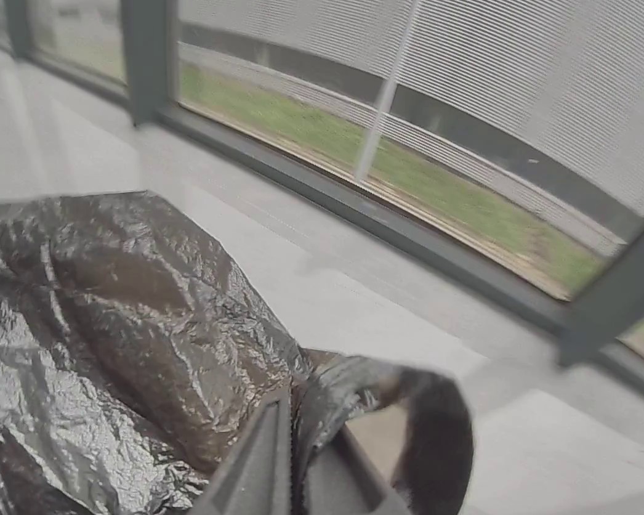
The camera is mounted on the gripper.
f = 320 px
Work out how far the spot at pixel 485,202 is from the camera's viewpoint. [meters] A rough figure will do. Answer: 0.71 m
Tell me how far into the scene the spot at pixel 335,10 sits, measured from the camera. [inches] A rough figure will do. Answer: 23 in
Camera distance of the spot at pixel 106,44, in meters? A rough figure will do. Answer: 0.94 m
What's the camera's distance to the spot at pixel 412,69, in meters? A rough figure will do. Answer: 0.60 m
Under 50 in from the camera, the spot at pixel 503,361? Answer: yep
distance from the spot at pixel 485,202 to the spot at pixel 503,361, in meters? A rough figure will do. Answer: 0.37 m
